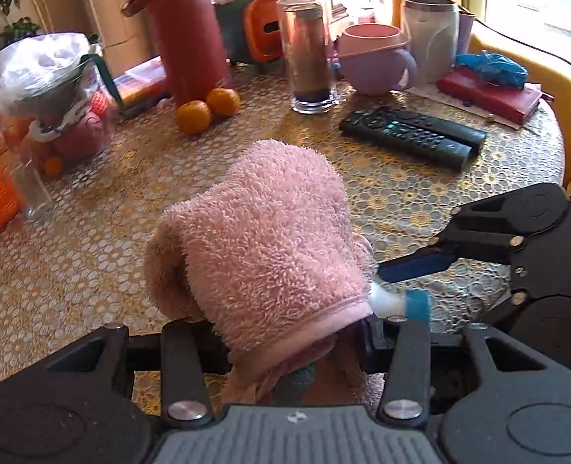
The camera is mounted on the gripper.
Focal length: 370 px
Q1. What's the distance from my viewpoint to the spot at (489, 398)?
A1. Roughly 5.9 centimeters.

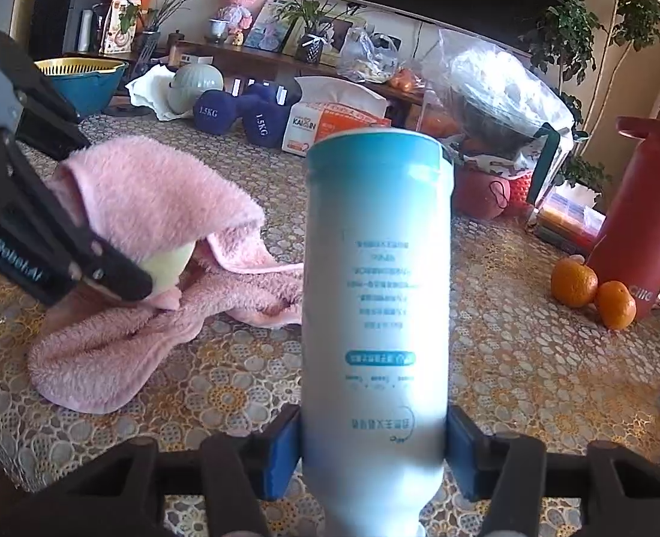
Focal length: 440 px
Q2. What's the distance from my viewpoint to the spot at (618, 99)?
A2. Roughly 144.0 centimeters.

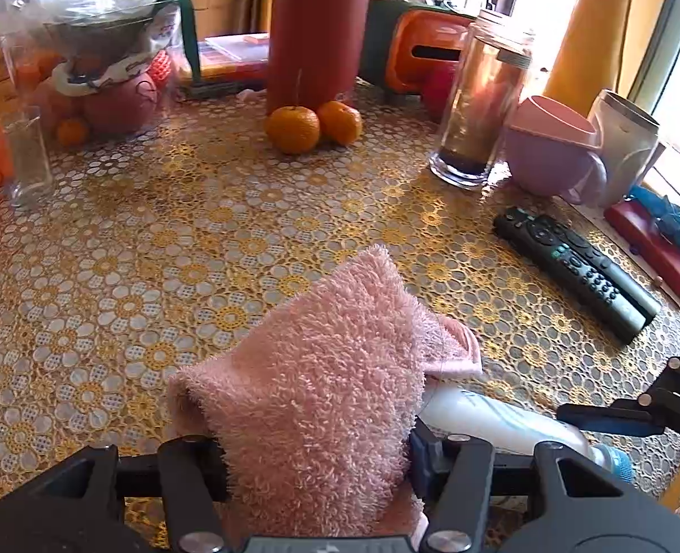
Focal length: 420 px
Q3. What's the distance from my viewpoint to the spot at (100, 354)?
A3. Roughly 21.5 centimeters.

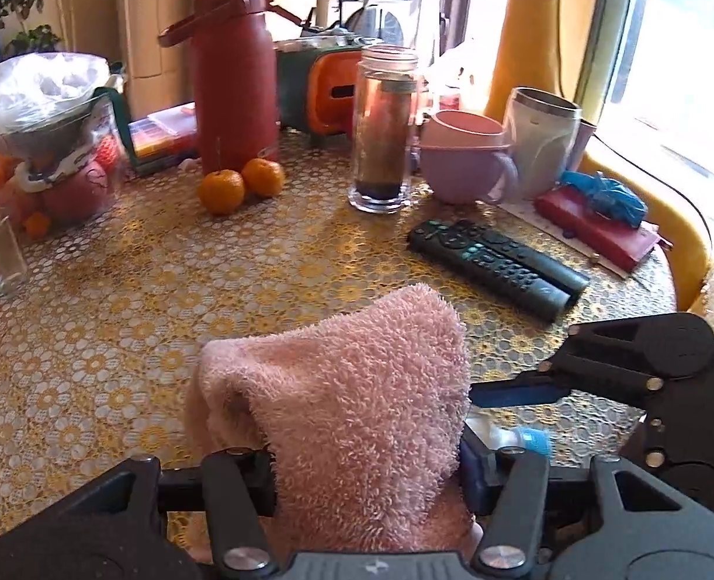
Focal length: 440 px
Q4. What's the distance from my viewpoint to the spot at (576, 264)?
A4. Roughly 42.9 centimeters.

